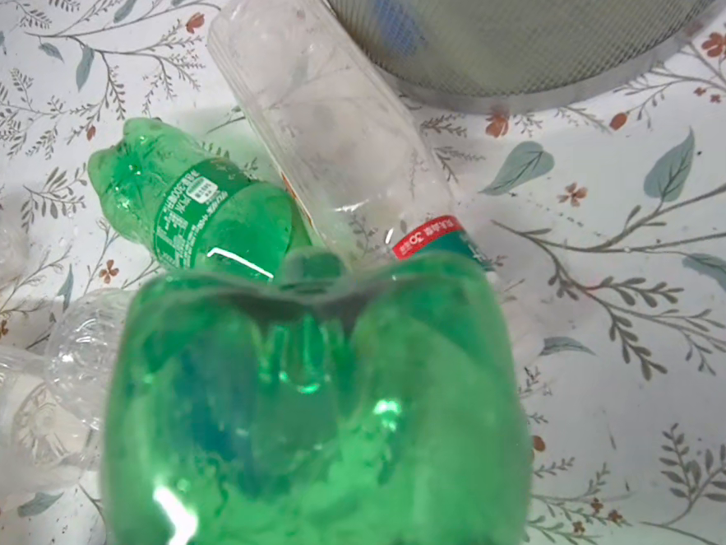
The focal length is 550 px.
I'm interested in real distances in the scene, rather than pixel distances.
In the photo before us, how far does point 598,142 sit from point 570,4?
6.4 centimetres

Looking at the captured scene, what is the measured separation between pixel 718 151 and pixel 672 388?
95 mm

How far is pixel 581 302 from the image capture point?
0.234 metres

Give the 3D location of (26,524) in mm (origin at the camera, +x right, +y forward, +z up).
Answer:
(-183, 290, -127)

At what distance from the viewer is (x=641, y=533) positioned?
204 millimetres

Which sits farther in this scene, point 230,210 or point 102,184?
point 102,184

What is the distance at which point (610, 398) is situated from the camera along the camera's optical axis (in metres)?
0.220

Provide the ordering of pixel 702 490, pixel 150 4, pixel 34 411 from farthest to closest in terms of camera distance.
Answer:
pixel 150 4 → pixel 34 411 → pixel 702 490

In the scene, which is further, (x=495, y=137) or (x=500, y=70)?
(x=495, y=137)

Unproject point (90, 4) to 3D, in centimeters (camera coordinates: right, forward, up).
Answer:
(-21.9, 42.2, 20.0)

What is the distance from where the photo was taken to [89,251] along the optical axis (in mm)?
340

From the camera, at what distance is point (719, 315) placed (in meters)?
0.217

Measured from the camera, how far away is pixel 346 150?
0.221m

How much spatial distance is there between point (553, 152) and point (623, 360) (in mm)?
92

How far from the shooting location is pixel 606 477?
0.697 ft

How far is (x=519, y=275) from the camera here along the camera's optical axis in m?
0.246

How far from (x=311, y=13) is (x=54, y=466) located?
24.2 cm

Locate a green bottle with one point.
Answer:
[316,445]
